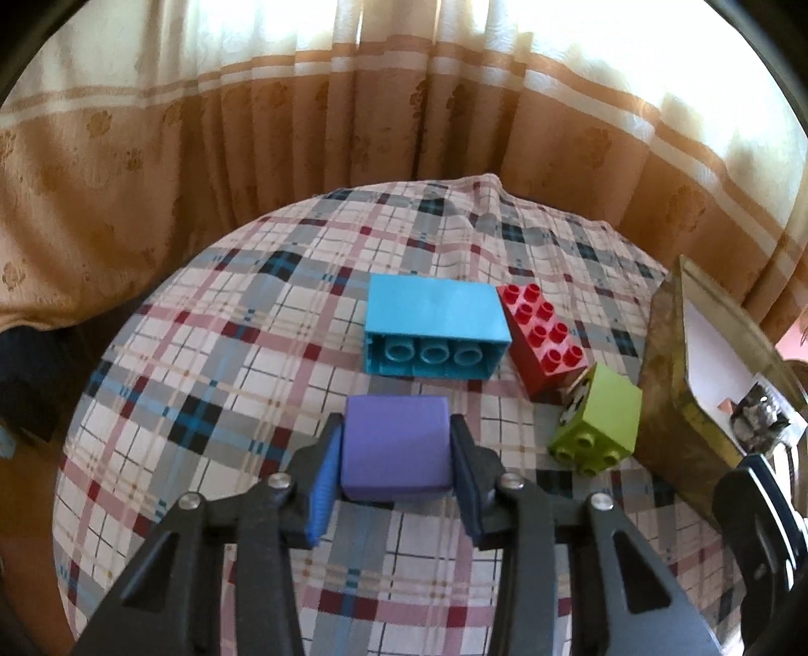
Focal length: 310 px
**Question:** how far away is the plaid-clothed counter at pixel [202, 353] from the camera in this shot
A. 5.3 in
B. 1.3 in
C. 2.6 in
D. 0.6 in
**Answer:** A

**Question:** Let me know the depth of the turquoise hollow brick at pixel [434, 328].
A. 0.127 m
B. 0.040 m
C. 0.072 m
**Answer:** A

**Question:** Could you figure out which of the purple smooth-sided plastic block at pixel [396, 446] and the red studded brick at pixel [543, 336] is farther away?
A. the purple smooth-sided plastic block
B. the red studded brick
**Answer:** B

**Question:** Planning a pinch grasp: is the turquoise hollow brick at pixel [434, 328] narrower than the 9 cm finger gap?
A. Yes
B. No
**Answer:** A

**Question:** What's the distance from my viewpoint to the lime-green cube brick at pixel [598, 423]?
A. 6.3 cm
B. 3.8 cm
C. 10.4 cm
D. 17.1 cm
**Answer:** C

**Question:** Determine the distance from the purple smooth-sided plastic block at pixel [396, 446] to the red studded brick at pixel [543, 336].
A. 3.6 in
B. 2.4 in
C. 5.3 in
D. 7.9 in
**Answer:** A

